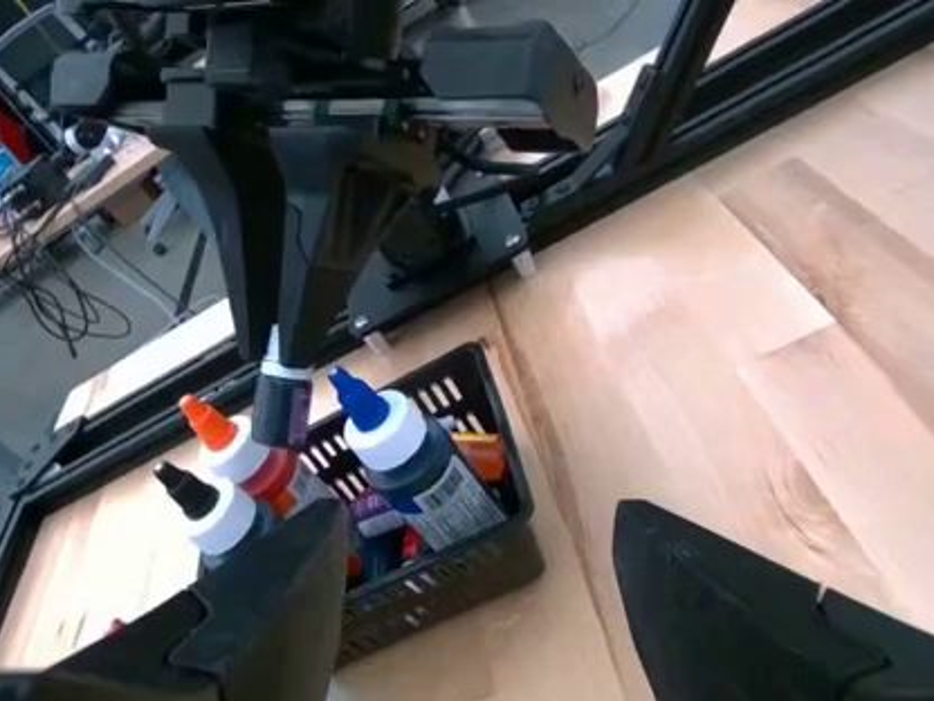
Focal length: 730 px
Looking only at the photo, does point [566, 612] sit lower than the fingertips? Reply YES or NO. YES.
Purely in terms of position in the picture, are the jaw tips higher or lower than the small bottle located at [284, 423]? In the picture, the jaw tips appear lower than the small bottle located at [284, 423].
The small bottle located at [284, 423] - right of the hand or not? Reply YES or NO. NO
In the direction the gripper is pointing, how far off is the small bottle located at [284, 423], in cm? 13.3 cm along the approach axis.
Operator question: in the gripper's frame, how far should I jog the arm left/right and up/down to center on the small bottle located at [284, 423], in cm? Go 5.6 cm left and 3.2 cm down.
